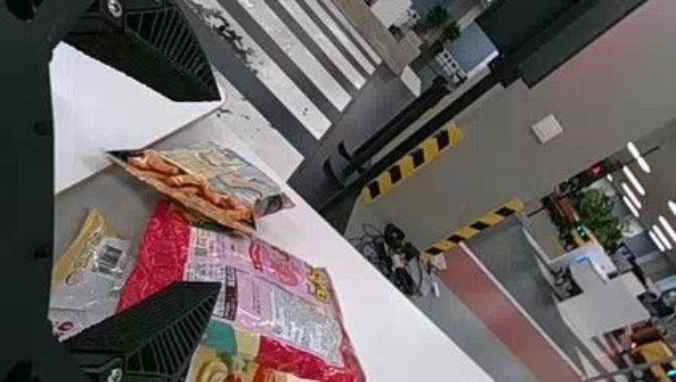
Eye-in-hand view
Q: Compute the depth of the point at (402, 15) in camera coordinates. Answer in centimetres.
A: Approx. 782.0 centimetres.
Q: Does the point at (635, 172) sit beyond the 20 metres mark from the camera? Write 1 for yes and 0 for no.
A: 0
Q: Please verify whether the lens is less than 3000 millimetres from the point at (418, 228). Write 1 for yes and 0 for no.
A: 1
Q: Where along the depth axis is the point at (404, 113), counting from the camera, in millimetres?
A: Approx. 2494 millimetres.
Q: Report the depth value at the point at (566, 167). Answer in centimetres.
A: Approx. 200.0 centimetres.
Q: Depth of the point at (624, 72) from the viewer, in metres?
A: Approx. 1.737 metres.
